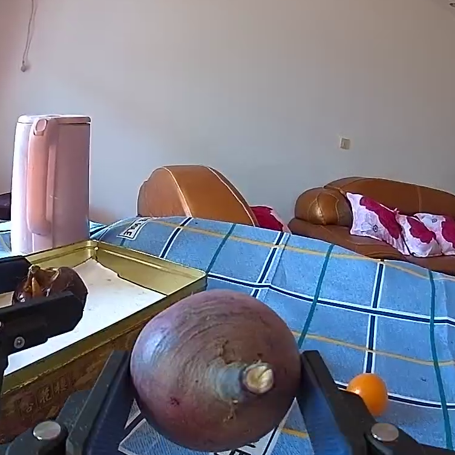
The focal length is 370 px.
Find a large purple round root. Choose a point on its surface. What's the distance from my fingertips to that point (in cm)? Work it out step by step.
Where the fingertips would meet: pixel (216, 364), depth ≈ 12.9 cm
Large purple round root: pixel (216, 360), depth ≈ 9.1 cm
Forward = object depth - fingertip depth = 9.1 - 12.9 = -3.8 cm
Right of the fingertips ≈ 0.0 cm
Down from the fingertips ≈ -1.2 cm
Straight-line distance = sqrt(forward^2 + right^2 + down^2) = sqrt((-3.8)^2 + 0.0^2 + (-1.2)^2) = 4.0 cm
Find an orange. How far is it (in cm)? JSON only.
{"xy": [368, 385], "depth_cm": 25.9}
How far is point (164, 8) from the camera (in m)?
2.172
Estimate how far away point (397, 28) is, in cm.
257.0
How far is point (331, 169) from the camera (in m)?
2.847
